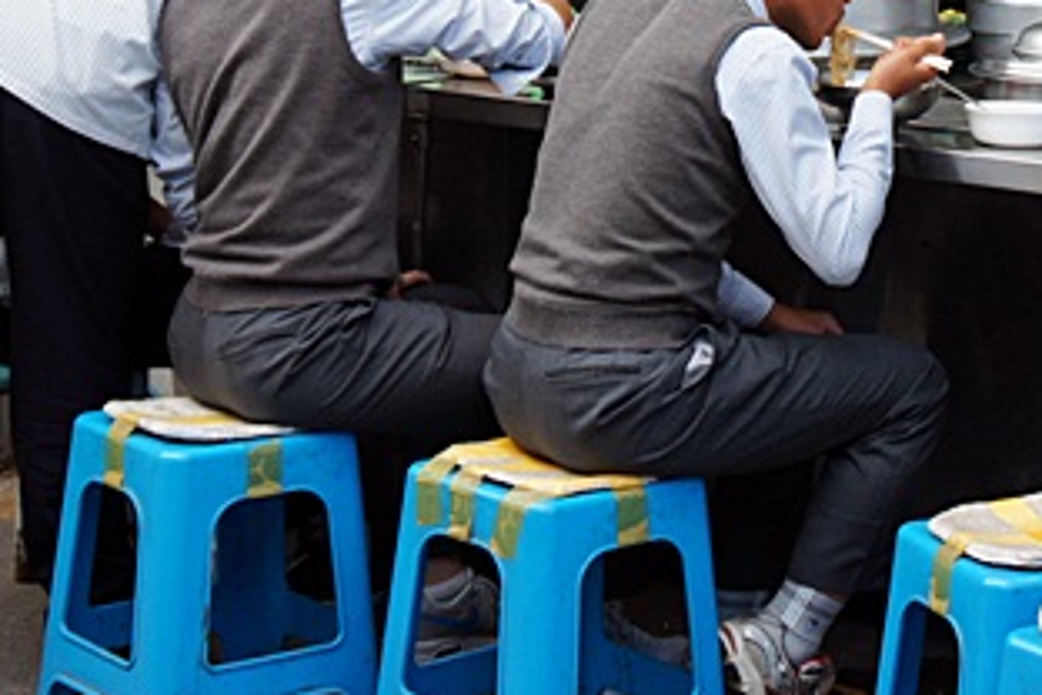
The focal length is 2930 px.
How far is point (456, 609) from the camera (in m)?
4.965
